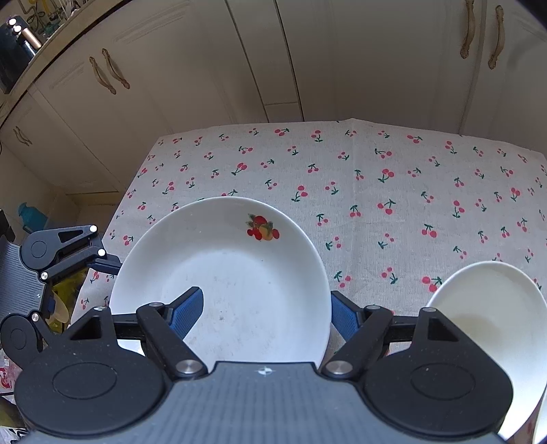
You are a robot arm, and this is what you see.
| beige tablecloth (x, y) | (375, 177) |
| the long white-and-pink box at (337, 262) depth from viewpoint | not in this picture |
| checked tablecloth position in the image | not in this picture |
